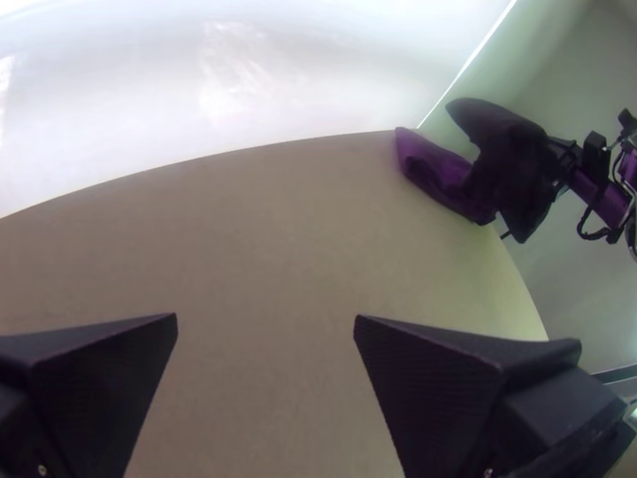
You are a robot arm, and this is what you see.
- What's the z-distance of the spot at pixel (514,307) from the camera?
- Looks like 22.8 in.
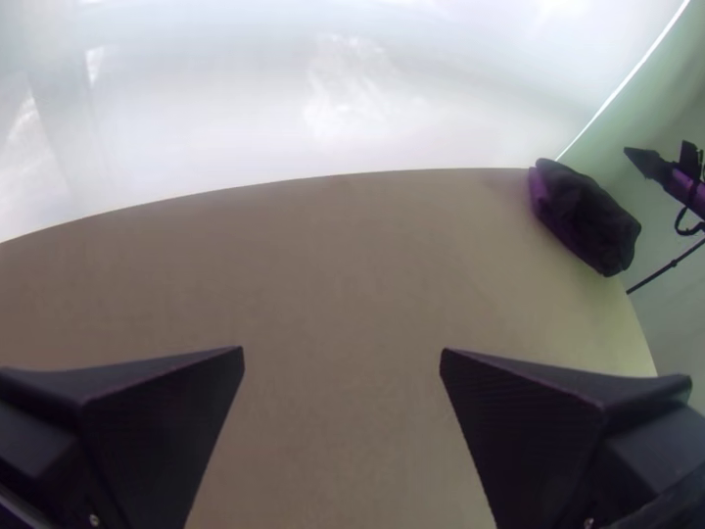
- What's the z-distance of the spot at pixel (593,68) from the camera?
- Looks like 23.1 in.
